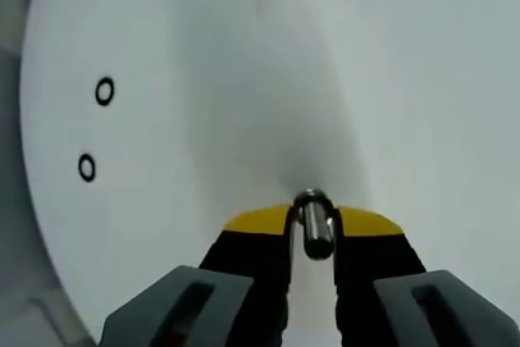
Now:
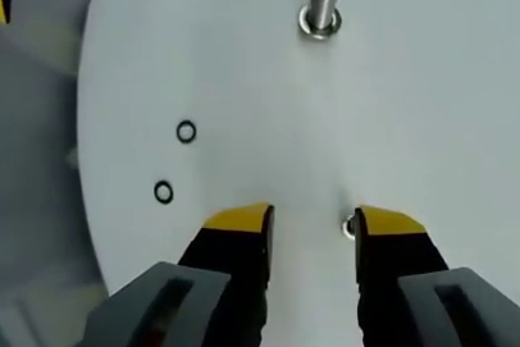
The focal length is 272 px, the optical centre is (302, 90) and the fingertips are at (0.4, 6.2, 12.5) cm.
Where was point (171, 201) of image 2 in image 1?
[94, 178]
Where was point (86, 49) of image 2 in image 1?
[30, 23]
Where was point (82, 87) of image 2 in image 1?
[26, 63]
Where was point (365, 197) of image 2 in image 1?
[339, 157]
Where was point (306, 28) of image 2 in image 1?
out of view
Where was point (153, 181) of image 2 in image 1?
[77, 156]
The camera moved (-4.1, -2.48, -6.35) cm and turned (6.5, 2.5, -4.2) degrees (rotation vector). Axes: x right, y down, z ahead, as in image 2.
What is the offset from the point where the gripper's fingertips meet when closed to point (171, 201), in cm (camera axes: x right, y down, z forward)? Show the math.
Match in image 1: (94, 178)
Lens distortion: too large to triangulate
Estimated depth ≈ 18.2 cm
Right of the camera ≈ -10.2 cm
Down from the camera ≈ 8.6 cm
Offset = (right, down, depth) - fingertips = (-10.2, 8.6, 18.2) - (0.4, 6.2, 12.5) = (-10.6, 2.4, 5.7) cm
If I closed now, would that point be between the fingertips? no
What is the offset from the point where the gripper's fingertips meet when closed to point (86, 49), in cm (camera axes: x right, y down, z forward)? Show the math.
Match in image 1: (30, 23)
Lens distortion: too large to triangulate
Estimated depth ≈ 21.7 cm
Right of the camera ≈ -22.7 cm
Down from the camera ≈ -4.3 cm
Offset = (right, down, depth) - fingertips = (-22.7, -4.3, 21.7) - (0.4, 6.2, 12.5) = (-23.1, -10.5, 9.2) cm
If I closed now, would that point be between the fingertips? no
